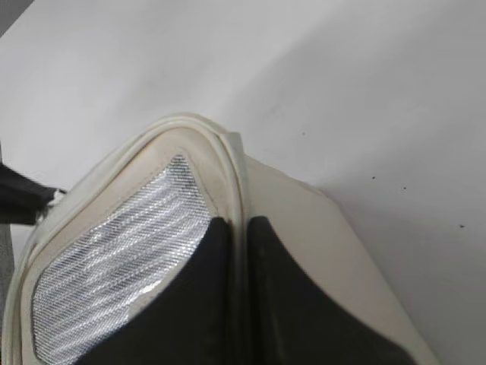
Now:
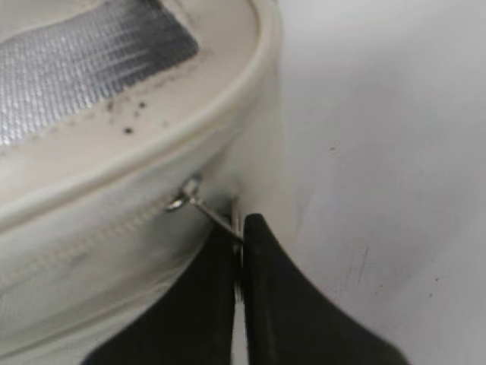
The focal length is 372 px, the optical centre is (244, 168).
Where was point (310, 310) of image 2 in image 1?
on the gripper
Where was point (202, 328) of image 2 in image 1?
on the gripper
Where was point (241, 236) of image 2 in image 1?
on the gripper
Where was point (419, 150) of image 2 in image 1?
out of view
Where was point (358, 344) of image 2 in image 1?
on the gripper
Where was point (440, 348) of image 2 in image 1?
out of view
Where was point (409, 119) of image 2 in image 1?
out of view
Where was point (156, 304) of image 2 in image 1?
on the gripper
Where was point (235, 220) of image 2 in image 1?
on the gripper
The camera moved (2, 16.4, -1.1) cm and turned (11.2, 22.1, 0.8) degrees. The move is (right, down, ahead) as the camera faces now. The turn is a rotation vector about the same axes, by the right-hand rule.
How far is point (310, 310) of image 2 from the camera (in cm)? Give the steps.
Match in image 1: it moves with the camera, so can't triangulate
Estimated depth ≈ 7.0 cm
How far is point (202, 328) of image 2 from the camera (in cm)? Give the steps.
Match in image 1: it moves with the camera, so can't triangulate
Estimated depth ≈ 6.4 cm
